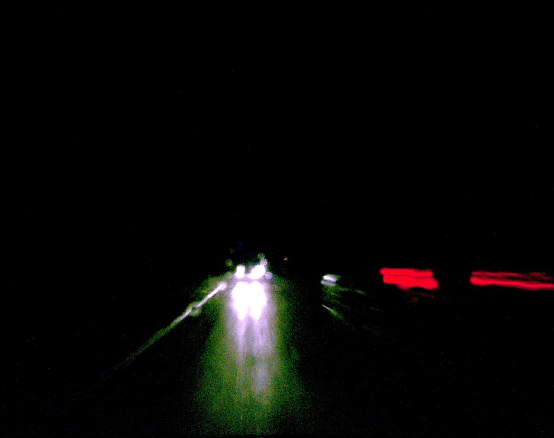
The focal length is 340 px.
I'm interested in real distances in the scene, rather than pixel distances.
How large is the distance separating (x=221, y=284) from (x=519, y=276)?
2087 centimetres

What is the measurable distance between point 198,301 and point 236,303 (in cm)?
159

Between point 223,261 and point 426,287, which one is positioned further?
point 223,261

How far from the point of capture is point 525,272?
4.27m

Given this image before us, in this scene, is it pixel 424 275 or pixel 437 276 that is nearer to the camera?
pixel 437 276

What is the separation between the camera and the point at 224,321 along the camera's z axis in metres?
9.62

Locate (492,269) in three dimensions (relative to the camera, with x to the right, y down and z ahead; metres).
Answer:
(2.54, 0.61, 4.18)

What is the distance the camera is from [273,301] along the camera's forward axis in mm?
14275

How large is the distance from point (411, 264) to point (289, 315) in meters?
5.77

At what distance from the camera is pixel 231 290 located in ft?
68.6

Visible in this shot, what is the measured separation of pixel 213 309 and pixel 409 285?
26.8 ft

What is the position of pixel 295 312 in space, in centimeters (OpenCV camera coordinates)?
(61, 300, 1083)

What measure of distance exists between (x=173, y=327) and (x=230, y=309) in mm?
3724

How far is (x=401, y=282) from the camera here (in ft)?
18.5

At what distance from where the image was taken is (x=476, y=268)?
165 inches

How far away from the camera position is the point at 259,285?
25379 mm

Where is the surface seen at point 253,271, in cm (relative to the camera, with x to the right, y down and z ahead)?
(-224, 484, 3136)

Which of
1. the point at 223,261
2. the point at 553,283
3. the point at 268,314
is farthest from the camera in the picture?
the point at 223,261

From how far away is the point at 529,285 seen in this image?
423cm

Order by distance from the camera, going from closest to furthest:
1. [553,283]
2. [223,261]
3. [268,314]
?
[553,283], [268,314], [223,261]

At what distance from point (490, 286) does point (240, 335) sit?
5139 millimetres

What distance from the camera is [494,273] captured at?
4164mm
